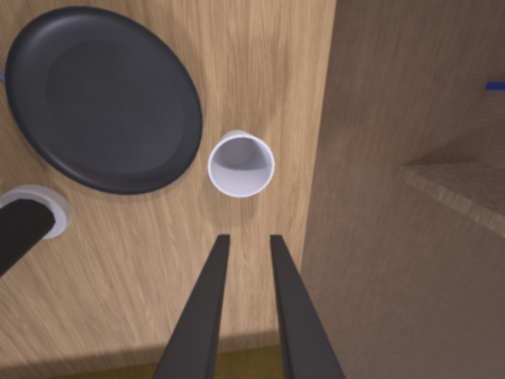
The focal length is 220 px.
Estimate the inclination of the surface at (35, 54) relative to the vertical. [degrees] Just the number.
67
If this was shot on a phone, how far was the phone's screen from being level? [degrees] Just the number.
28
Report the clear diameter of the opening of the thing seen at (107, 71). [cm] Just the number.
22.7
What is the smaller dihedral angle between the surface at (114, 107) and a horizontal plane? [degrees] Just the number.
0
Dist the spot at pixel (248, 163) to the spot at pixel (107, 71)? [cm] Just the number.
22.1
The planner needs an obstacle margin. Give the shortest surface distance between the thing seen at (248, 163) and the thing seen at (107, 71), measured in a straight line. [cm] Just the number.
2.3
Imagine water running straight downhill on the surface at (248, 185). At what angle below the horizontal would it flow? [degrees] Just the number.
81
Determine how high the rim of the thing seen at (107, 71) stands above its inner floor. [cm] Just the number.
2.0
